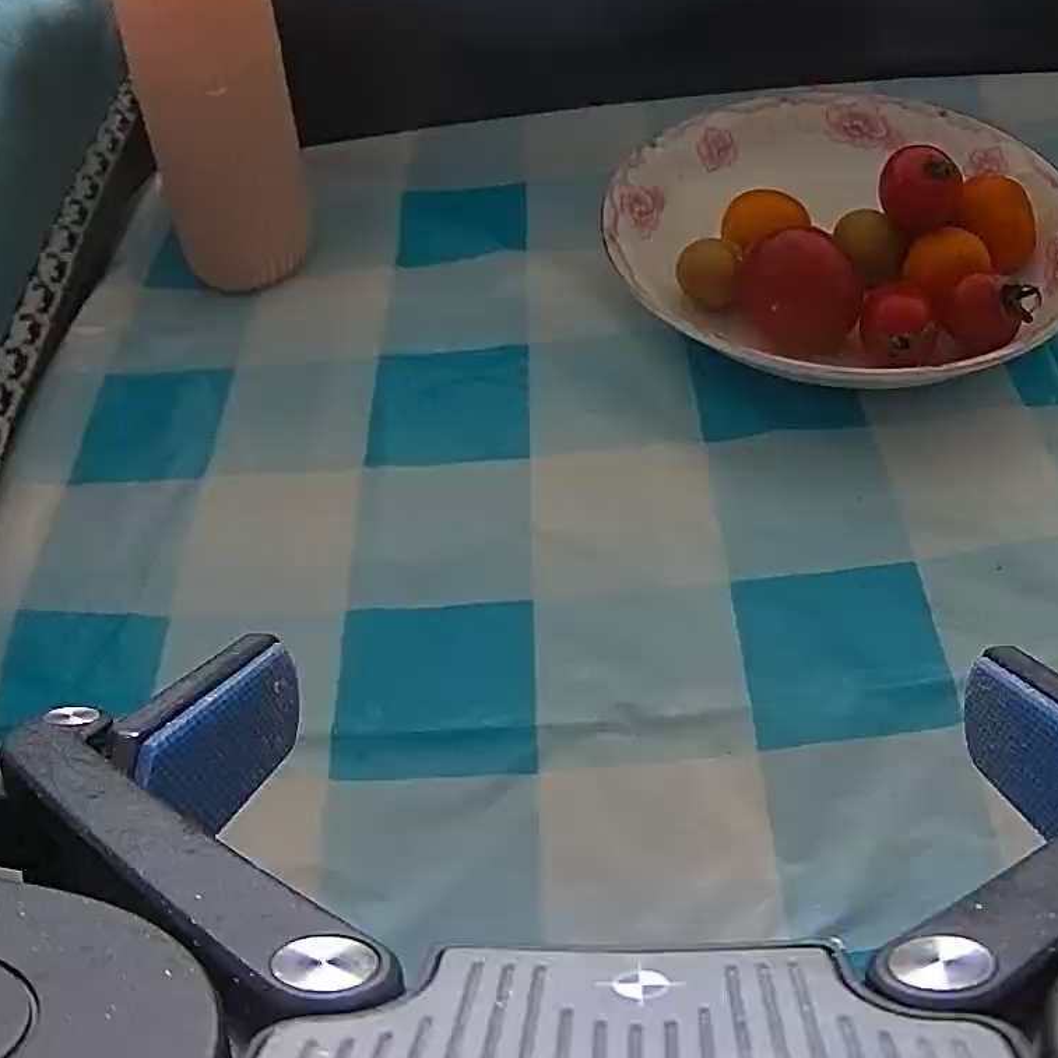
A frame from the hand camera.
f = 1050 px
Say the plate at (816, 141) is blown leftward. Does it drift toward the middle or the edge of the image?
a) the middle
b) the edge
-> a)
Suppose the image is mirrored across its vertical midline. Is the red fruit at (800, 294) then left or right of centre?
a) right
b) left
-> b)
